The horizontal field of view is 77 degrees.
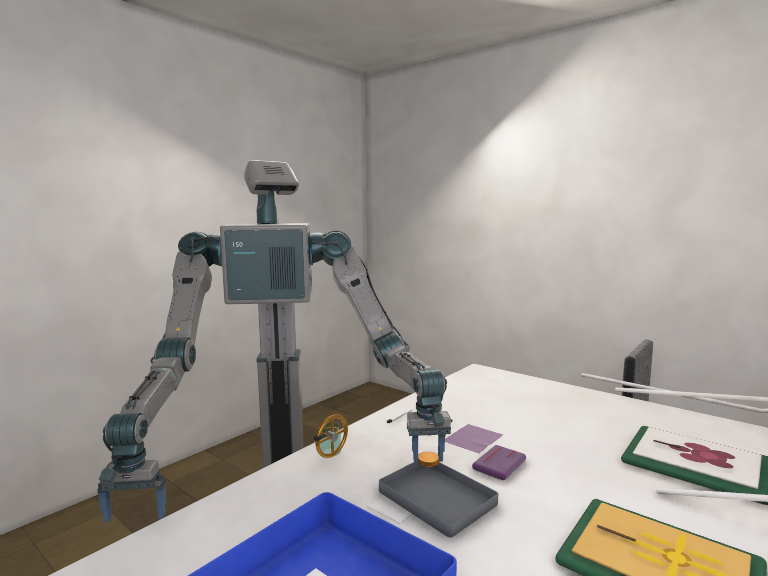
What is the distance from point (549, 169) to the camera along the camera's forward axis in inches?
118.82

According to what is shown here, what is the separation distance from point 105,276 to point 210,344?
74.9cm

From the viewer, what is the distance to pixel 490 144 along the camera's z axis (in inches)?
127.83

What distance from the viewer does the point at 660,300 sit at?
2718 millimetres

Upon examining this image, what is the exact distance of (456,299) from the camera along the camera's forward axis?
3.574 metres

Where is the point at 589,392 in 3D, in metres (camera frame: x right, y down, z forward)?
(0.870, 0.442, 2.041)

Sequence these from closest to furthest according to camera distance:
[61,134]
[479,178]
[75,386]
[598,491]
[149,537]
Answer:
[149,537] < [598,491] < [61,134] < [75,386] < [479,178]

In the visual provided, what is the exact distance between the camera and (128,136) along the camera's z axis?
2.529 meters

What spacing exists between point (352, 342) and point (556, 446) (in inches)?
102.17

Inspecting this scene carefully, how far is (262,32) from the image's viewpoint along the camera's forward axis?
2899 millimetres

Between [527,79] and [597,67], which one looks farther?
[527,79]

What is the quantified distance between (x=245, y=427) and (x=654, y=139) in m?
3.062

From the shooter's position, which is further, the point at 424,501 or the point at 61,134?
the point at 61,134

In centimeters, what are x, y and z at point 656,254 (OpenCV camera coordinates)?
(152.6, -18.8, 270.1)

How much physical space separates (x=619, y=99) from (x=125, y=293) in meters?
2.932

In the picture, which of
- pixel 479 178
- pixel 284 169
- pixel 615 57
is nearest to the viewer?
pixel 284 169

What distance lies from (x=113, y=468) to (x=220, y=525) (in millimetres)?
310

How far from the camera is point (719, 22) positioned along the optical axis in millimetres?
2394

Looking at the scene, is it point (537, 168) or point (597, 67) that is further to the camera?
point (537, 168)

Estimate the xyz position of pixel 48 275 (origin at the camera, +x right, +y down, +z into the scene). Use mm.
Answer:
(-1608, -60, 2311)

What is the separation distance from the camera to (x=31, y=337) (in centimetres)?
228.2

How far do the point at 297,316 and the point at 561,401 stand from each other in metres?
2.107

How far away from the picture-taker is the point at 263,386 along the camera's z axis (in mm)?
1910
